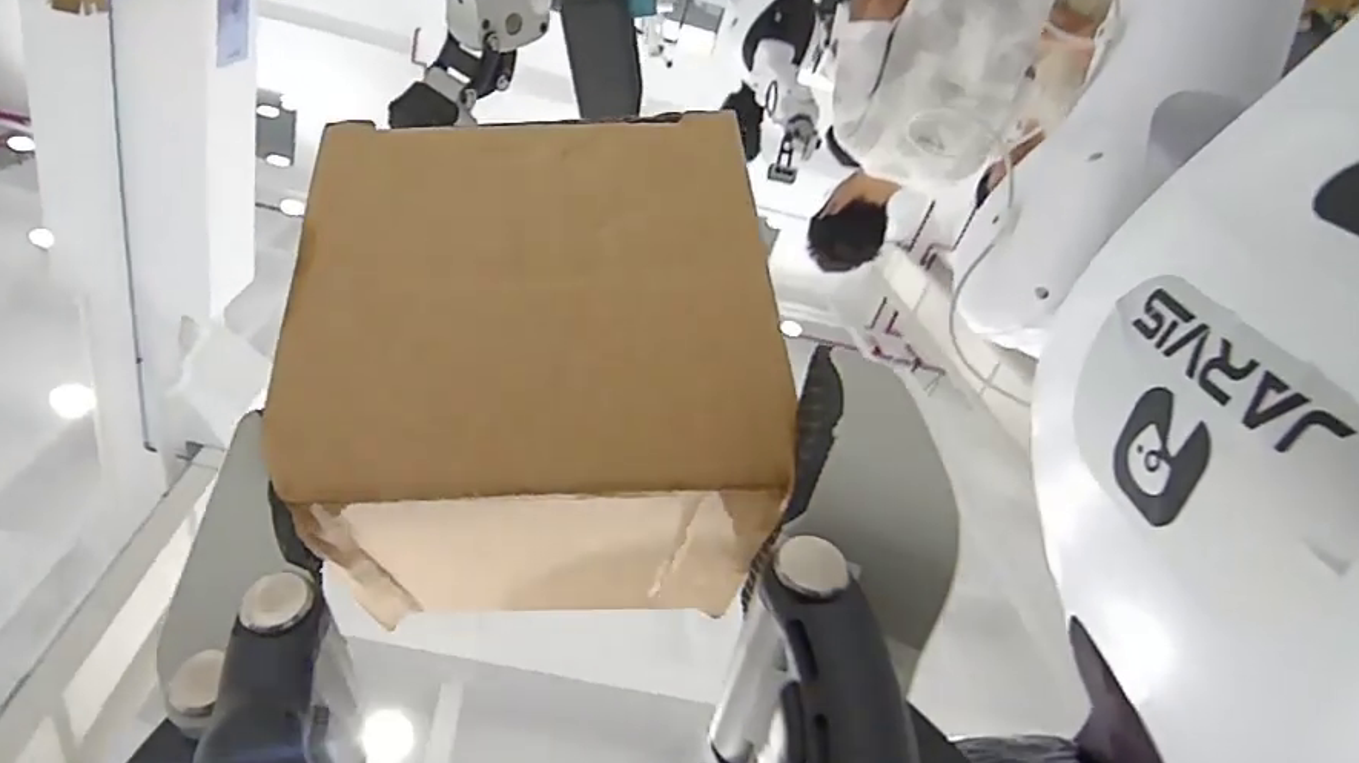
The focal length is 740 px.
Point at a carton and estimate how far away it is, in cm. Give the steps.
Pixel: (532, 304)
Edge pixels: (270, 379), (789, 365)
Size in pixels = sqrt((789 - 270)**2 + (379 - 365)**2) = 519 px
Physical size ~ 7.3 cm
Depth = focal length * physical size / size in pixels = 740 * 7.3 / 519 = 10.4 cm
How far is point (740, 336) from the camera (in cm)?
10.7
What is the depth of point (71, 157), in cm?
474.9
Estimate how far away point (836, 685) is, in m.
0.075
